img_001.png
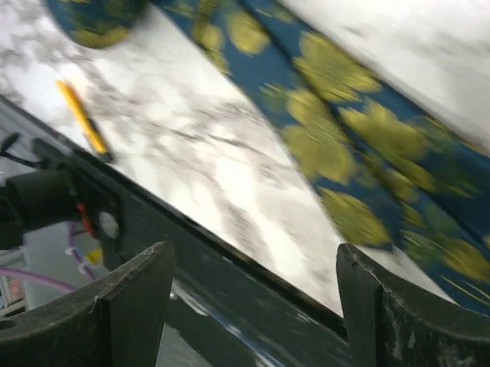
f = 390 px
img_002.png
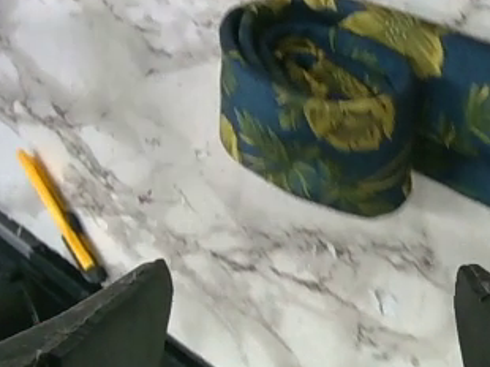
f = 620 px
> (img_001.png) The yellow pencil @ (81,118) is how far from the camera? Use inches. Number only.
15
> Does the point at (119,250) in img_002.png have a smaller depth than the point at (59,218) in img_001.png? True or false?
true
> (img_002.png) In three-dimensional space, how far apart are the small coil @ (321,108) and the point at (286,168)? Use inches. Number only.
1
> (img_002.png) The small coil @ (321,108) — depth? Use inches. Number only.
7
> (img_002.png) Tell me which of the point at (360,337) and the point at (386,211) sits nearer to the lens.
point at (386,211)
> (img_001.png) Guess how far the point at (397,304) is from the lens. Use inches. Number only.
3
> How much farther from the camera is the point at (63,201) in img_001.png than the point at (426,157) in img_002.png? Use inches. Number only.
9
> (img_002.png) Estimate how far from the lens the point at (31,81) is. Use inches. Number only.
16
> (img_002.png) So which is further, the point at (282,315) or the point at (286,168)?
point at (282,315)
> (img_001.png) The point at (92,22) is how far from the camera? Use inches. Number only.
9
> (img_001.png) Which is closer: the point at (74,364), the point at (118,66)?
point at (74,364)
